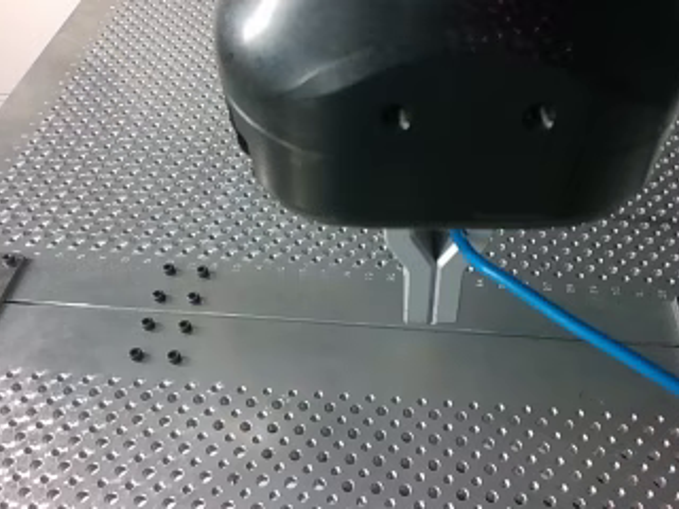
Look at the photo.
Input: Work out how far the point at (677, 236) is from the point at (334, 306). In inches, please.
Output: roughly 13.2in
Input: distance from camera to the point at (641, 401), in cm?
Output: roughly 48.3cm
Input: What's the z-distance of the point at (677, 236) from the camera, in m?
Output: roughly 0.598m
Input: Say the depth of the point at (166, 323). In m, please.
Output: roughly 0.548m
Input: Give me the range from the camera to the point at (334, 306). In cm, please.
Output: roughly 55.5cm
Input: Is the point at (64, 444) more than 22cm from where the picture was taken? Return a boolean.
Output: true
